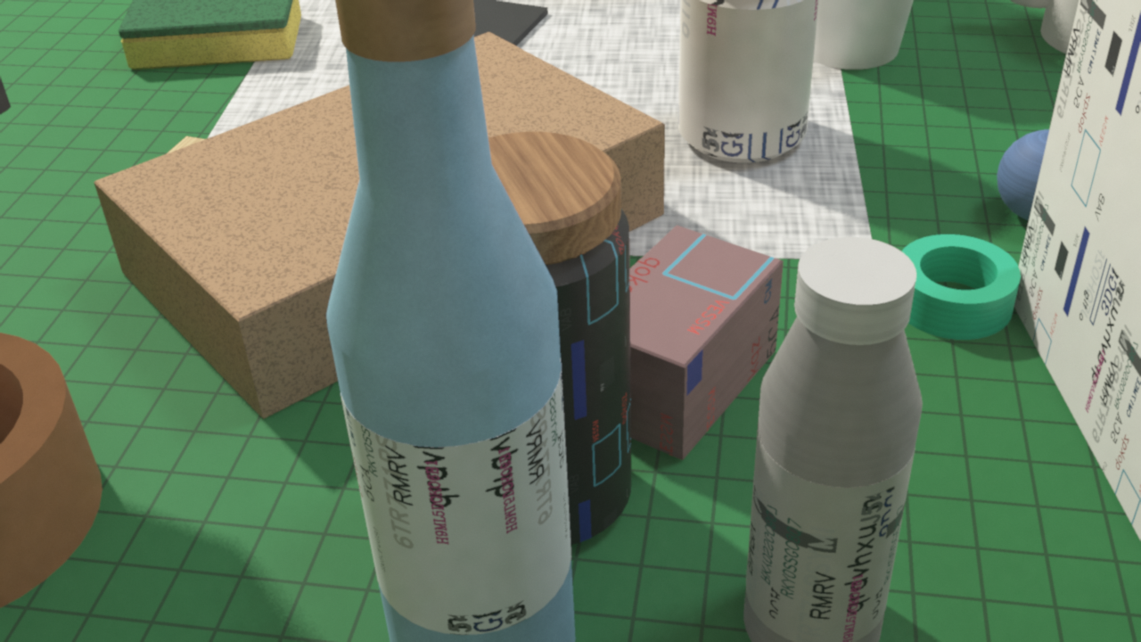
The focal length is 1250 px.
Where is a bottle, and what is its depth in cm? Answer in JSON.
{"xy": [834, 449], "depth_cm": 33.4}
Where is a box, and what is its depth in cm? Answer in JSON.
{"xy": [696, 333], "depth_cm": 45.7}
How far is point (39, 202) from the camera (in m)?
0.63
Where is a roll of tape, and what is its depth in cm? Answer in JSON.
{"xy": [968, 270], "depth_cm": 54.7}
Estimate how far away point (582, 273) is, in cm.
36.7
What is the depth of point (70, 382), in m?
0.52
